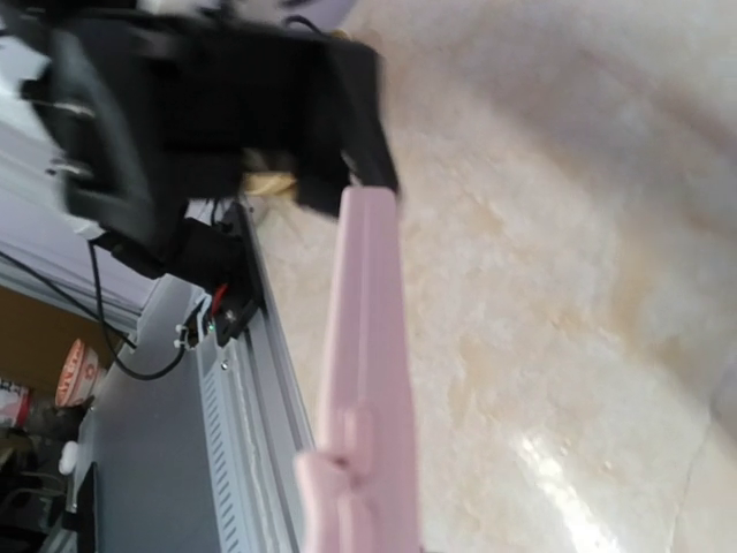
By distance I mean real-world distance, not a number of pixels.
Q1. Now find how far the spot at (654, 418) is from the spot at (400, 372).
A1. 17.7 centimetres.

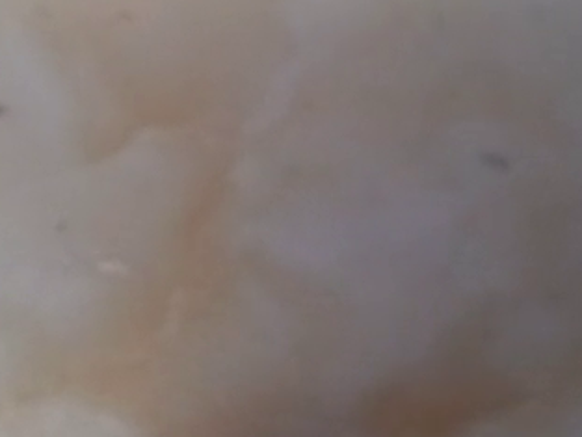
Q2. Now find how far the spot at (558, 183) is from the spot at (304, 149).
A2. 2.5 centimetres.

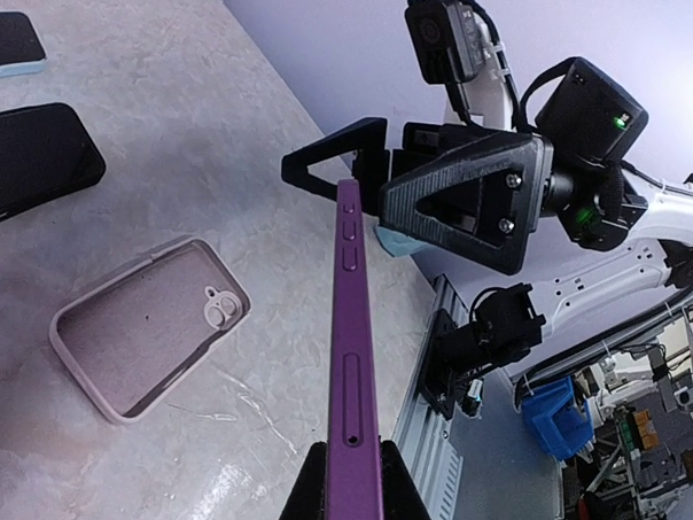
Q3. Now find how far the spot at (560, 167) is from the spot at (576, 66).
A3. 7.1 centimetres.

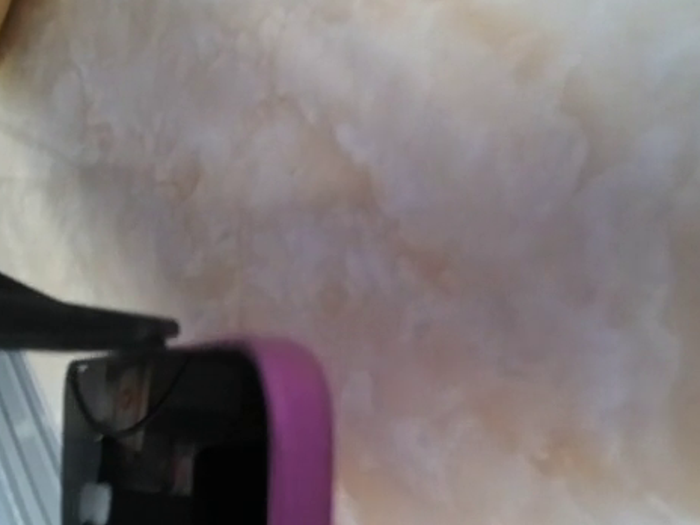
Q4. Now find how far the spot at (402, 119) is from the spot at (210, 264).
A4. 8.5 centimetres.

